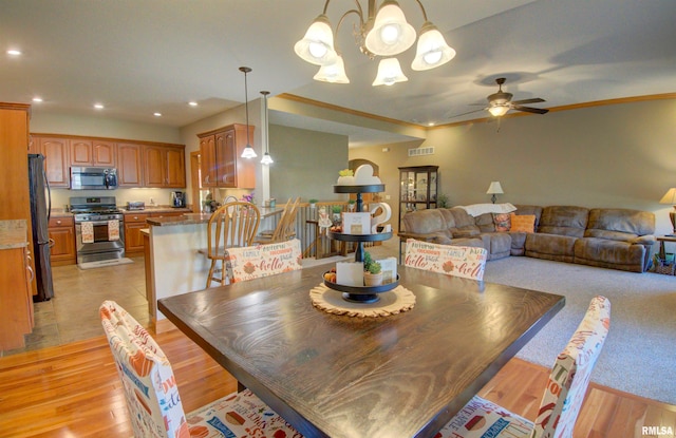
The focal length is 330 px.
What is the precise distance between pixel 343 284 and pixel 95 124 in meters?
6.73

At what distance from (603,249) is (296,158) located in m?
5.62

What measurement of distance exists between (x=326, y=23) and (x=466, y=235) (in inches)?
198

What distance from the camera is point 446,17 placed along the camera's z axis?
243cm

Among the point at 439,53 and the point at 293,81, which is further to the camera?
the point at 293,81

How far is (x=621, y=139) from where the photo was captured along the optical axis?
573 cm

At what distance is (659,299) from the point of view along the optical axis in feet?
12.3

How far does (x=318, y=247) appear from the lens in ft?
19.5

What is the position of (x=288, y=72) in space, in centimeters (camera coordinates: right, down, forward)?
(-55, -163, 365)

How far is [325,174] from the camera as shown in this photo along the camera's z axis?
7.58 metres

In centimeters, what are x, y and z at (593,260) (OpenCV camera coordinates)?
(407, 66, 523)

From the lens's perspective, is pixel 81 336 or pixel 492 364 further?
pixel 81 336

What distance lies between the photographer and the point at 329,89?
494 cm

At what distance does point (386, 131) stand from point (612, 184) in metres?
4.30

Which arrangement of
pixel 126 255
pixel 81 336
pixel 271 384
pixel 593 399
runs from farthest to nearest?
pixel 126 255, pixel 81 336, pixel 593 399, pixel 271 384

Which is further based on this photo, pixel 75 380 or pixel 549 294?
pixel 75 380

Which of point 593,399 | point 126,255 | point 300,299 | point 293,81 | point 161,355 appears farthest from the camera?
point 126,255

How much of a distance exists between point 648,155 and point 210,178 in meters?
7.34

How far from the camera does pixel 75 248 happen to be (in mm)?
5574

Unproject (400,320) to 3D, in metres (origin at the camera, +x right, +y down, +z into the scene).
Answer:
(0.23, 0.37, 1.19)

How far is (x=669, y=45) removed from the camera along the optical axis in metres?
3.50

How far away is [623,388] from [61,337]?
423 centimetres

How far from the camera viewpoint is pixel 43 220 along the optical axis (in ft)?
11.7
